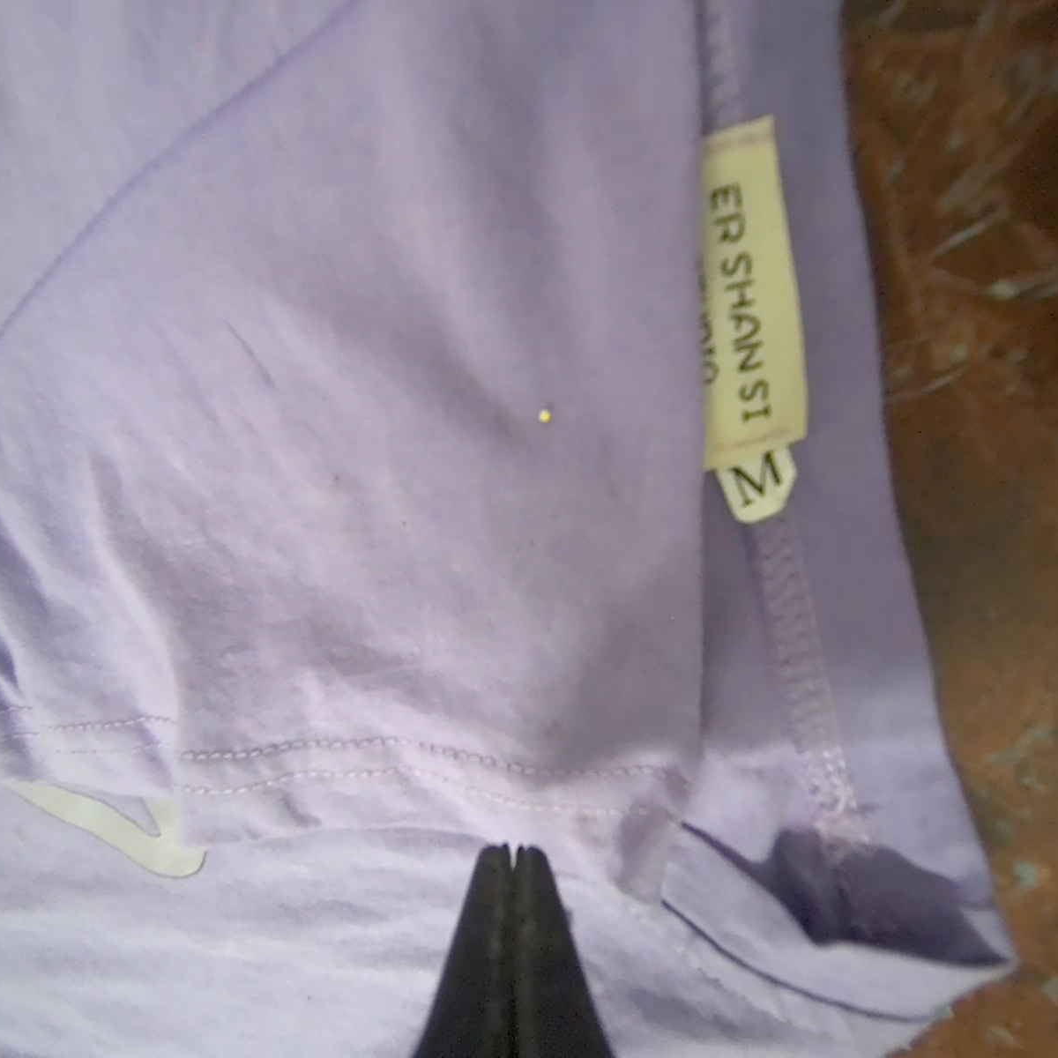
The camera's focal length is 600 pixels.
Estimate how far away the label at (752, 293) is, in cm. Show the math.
True span ~ 1.2 cm
Edges: (703, 295), (796, 292)
Span in pixels = sqrt((796 - 703)**2 + (295 - 292)**2) = 93 px
Distance from the camera = focal length * true span / span in pixels = 600 * 1.2 / 93 = 7.7 cm
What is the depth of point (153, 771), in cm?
13.4
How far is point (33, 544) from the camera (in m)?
0.12
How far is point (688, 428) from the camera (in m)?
0.09
